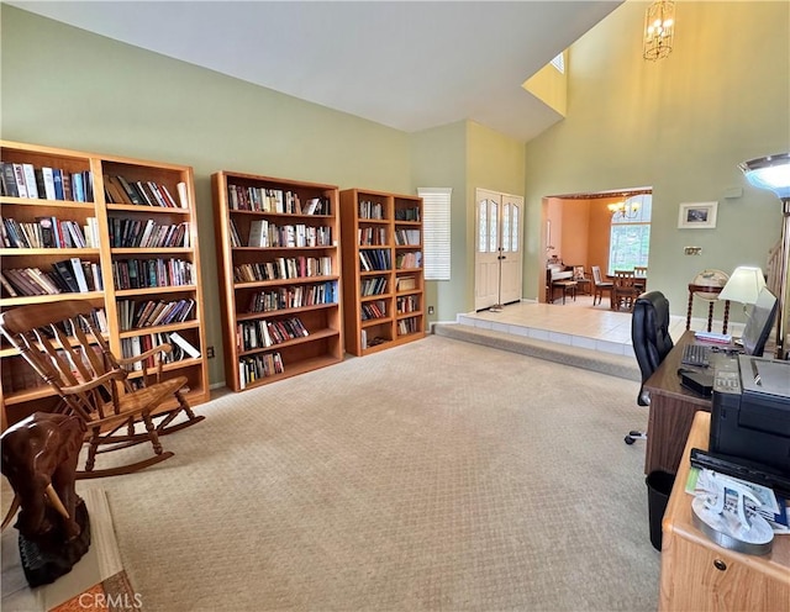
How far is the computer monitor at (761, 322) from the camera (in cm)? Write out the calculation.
Edges: (771, 291), (748, 354)
Actual size ≈ 33.1 cm
Size in pixels = √((771 − 748)² + (354 − 291)²) = 67 px
Focal length ≈ 370 px
Distance = focal length × actual size ÷ size in pixels = 370 × 33.1 ÷ 67 = 182.8 cm
